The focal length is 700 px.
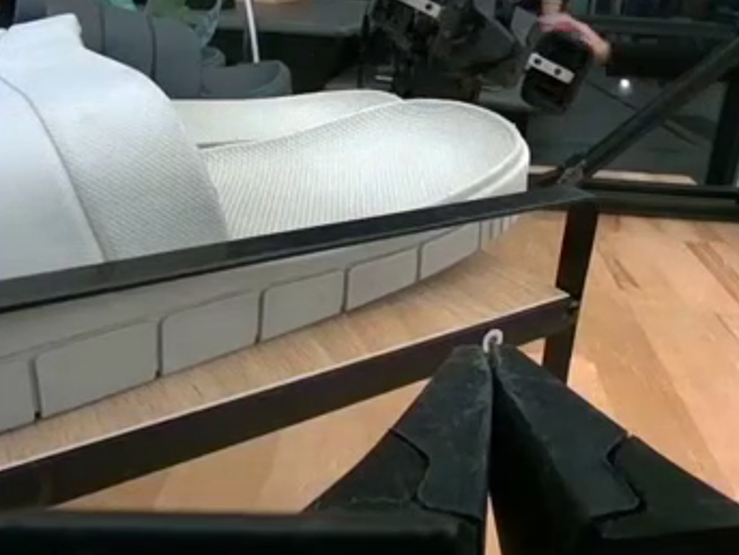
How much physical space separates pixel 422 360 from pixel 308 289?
0.036 metres

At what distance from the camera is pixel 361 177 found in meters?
0.201

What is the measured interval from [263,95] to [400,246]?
0.654 feet

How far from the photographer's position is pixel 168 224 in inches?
5.75

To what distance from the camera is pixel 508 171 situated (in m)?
0.211

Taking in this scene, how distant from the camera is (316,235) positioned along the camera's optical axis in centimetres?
15.8

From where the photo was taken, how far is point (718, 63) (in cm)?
66.1

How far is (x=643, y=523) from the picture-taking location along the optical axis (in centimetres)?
5.4

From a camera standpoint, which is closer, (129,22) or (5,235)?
(5,235)

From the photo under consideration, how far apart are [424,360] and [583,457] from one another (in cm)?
11.7

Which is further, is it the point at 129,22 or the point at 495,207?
the point at 129,22

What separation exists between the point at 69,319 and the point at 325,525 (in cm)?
11.6

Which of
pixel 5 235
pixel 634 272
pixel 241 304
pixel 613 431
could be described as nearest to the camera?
pixel 613 431

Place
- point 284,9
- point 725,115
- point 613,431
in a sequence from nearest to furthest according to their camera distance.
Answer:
point 613,431 < point 725,115 < point 284,9

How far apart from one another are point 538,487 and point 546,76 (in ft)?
1.797

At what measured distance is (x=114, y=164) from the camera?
0.466 ft

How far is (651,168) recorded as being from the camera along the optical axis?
804 millimetres

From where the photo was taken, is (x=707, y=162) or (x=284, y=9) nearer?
(x=707, y=162)

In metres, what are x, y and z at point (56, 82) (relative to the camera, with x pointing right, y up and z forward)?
(-0.070, 0.044, 0.160)

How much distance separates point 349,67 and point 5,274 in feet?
3.237

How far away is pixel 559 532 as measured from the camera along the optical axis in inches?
2.60

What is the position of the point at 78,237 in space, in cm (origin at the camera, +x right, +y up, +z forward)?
(-5.6, 0.8, 13.8)

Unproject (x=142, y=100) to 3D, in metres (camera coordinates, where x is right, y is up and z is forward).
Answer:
(-0.048, 0.038, 0.151)
